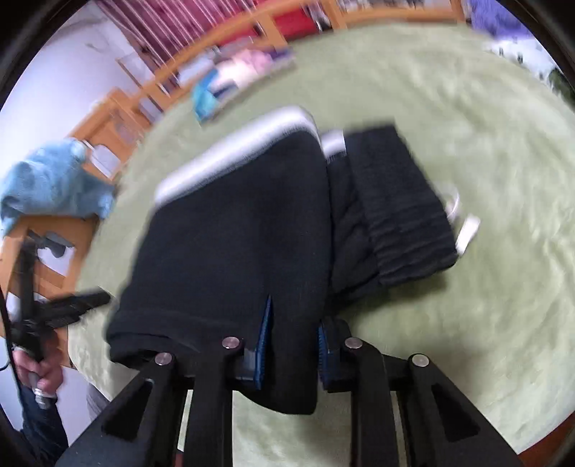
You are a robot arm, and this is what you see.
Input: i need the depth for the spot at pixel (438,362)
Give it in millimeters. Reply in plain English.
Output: The estimated depth of the spot at pixel (438,362) from the camera is 118 millimeters.
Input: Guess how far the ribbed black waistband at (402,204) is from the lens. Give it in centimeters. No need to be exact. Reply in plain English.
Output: From where the picture was taken, the ribbed black waistband at (402,204) is about 13 centimeters away.
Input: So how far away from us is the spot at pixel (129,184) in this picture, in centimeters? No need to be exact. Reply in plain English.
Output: From the lens, the spot at pixel (129,184) is about 66 centimeters away.
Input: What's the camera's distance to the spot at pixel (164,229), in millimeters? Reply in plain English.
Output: In this image, the depth of the spot at pixel (164,229) is roughly 241 millimeters.
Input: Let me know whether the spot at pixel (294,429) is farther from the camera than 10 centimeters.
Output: yes
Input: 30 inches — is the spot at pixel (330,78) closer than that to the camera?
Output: yes
